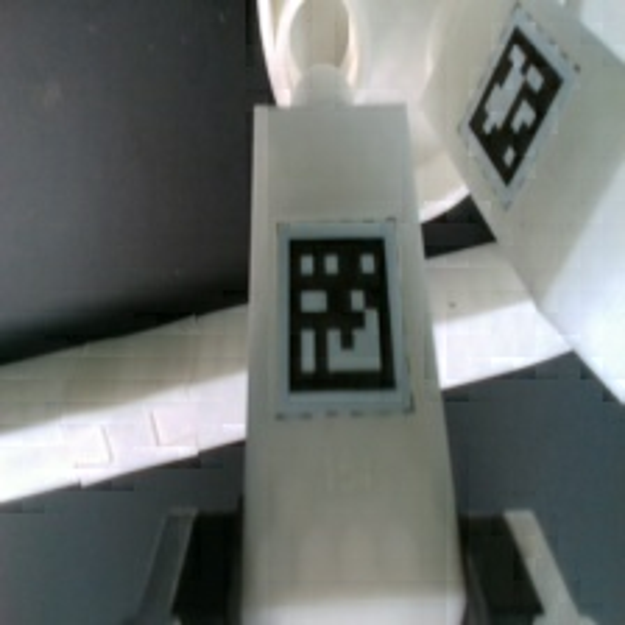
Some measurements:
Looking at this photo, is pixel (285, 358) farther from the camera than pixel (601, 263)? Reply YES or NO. NO
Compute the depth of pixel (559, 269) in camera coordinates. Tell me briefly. 0.110m from the camera.
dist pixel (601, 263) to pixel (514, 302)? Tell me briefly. Best guess: 0.080m.
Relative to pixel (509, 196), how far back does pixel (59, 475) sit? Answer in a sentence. That's about 0.064m.
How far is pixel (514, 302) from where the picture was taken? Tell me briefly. About 0.186m from the camera.
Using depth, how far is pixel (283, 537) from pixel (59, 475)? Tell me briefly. Approximately 0.156m.
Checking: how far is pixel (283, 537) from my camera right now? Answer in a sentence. I'd say 0.072m.
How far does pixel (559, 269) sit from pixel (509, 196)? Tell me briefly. Approximately 0.019m.
